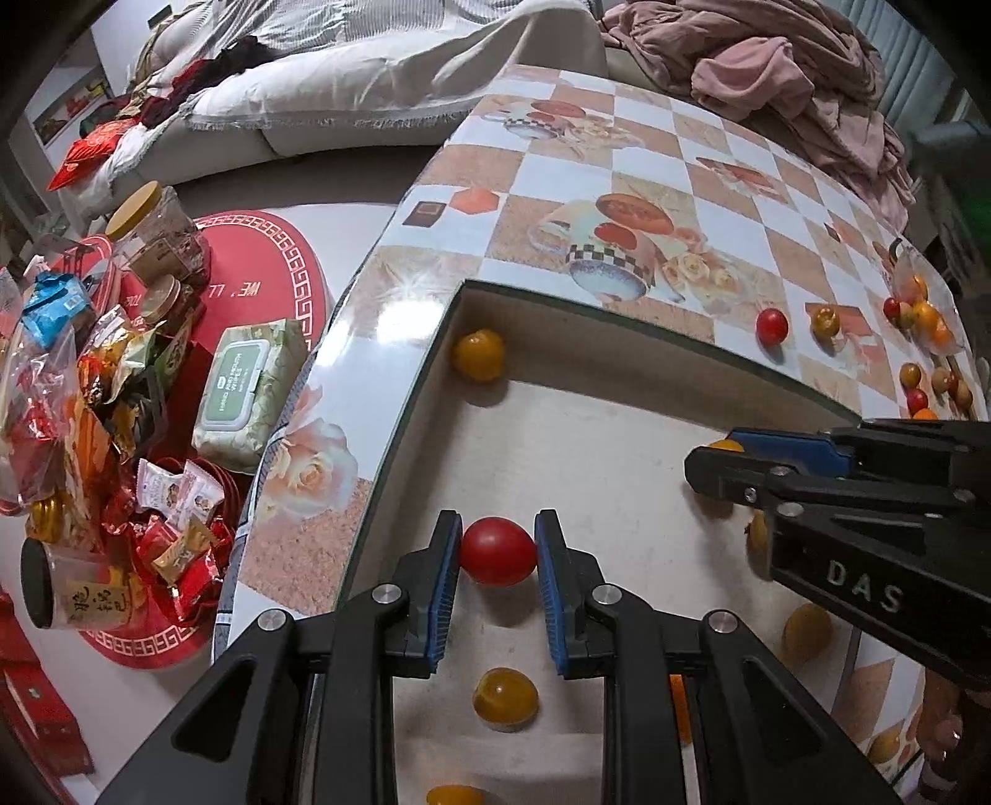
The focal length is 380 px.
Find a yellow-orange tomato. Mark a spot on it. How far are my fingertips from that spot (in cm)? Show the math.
Where the fingertips would meet: at (498, 522), depth: about 13.1 cm
Yellow-orange tomato: at (480, 353), depth: about 14.8 cm
Ahead = object depth - fingertip depth = 14.8 - 13.1 = 1.7 cm
Right of the fingertips: about -0.7 cm
Down from the fingertips: about -6.2 cm
Distance = sqrt(ahead^2 + right^2 + down^2) = sqrt(1.7^2 + (-0.7)^2 + (-6.2)^2) = 6.5 cm
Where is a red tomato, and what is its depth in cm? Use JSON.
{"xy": [497, 548], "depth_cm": 10.9}
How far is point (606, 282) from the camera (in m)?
0.191
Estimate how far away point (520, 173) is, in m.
0.225
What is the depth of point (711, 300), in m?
0.191
